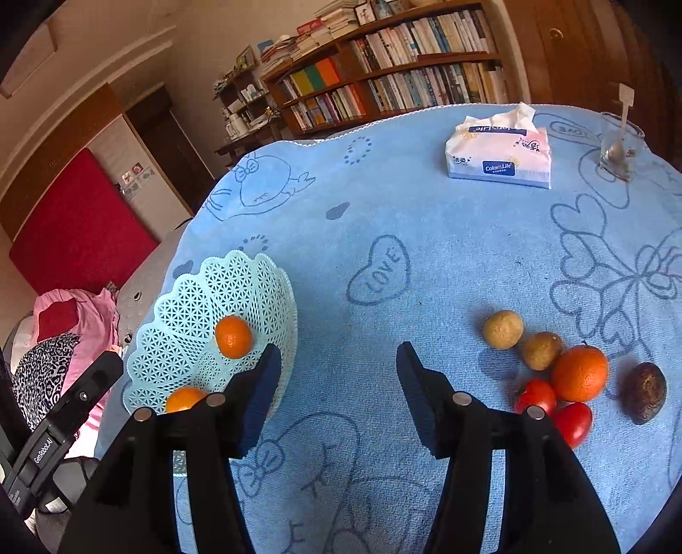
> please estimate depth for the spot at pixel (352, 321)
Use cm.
21.7cm
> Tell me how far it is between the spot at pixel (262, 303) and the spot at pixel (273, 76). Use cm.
196.7cm
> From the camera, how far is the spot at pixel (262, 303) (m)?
0.251m
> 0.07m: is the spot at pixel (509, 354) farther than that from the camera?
yep
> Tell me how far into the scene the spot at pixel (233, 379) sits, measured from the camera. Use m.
0.088m
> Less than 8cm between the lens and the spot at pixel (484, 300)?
nope
